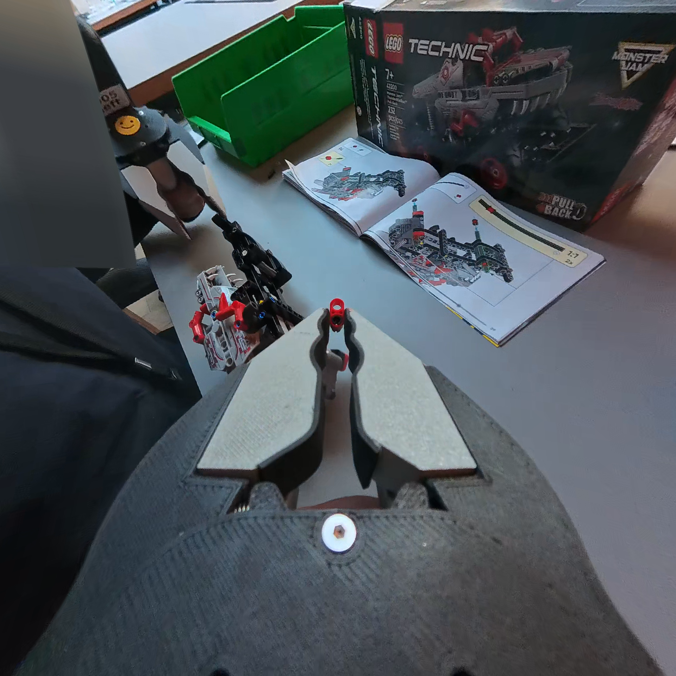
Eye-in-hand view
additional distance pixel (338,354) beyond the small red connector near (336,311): 7.3 cm
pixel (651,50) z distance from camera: 16.8 cm
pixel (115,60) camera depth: 84.4 cm
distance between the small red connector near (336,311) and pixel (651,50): 24.5 cm
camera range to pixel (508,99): 24.1 cm
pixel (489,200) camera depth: 29.8 cm
